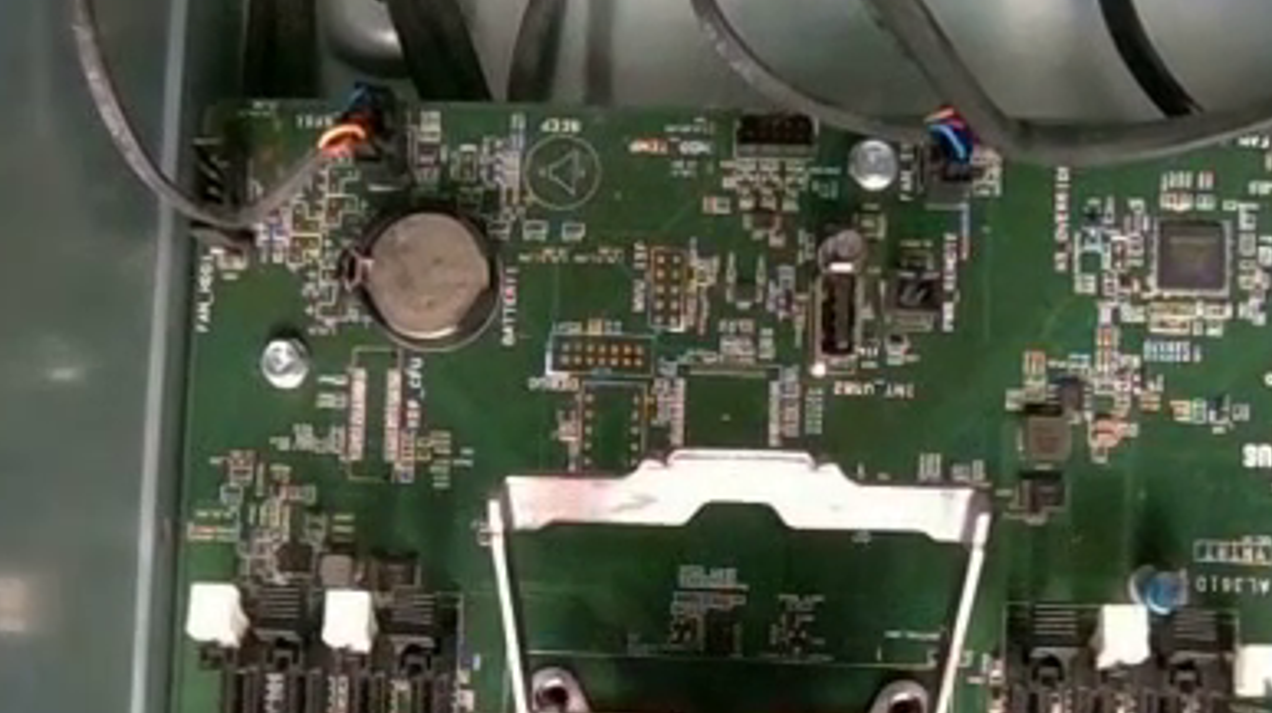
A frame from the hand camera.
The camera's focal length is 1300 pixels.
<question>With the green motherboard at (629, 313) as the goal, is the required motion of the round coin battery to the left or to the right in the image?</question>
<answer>Right</answer>
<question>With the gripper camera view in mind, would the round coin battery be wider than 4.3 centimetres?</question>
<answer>No</answer>
